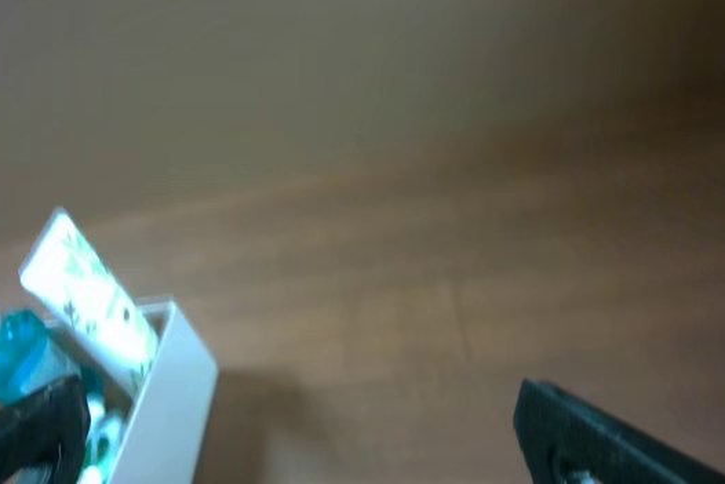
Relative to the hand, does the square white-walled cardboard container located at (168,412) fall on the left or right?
Left
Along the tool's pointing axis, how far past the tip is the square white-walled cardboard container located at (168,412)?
Roughly 0.190 m
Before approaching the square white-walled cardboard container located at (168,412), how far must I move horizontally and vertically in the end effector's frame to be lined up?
0.116 m left / 0.205 m down
